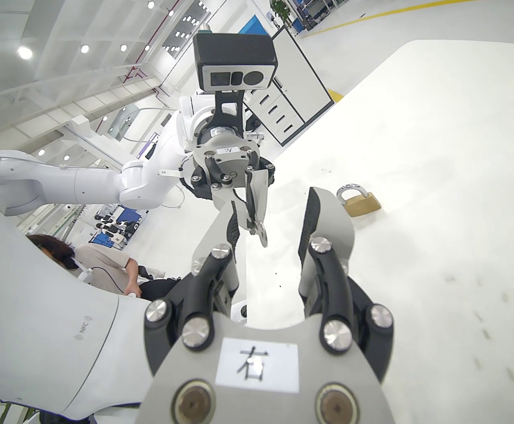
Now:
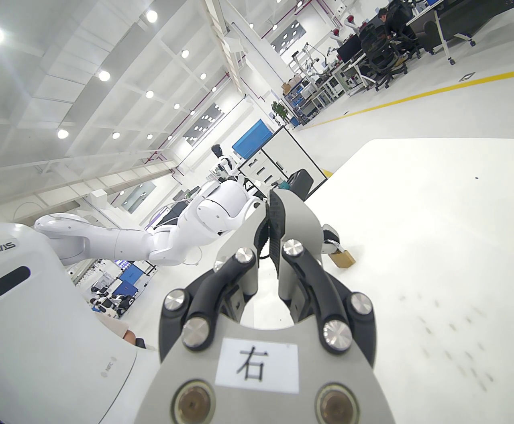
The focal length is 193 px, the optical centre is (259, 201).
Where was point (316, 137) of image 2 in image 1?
[324, 47]
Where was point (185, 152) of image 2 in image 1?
[168, 66]
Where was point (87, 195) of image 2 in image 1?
[68, 123]
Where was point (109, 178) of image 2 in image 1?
[87, 101]
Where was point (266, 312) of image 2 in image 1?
[257, 262]
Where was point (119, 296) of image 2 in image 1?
[123, 222]
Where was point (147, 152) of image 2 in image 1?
[123, 68]
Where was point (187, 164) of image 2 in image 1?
[171, 81]
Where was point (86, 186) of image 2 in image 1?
[64, 113]
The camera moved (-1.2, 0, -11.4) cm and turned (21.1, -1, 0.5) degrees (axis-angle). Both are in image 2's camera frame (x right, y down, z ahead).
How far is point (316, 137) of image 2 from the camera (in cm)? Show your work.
Match in image 1: (324, 47)
Lens distortion: small
Without the rotation = (324, 47) rotated by (-21.1, 1, -0.5) degrees = (315, 139)
Disparity in y = 139 - 137 = 2 px, too small to triangulate
Depth ≈ 443.2 cm
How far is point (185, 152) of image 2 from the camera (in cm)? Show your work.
Match in image 1: (168, 66)
Lens distortion: too large to triangulate
Depth ≈ 636.8 cm
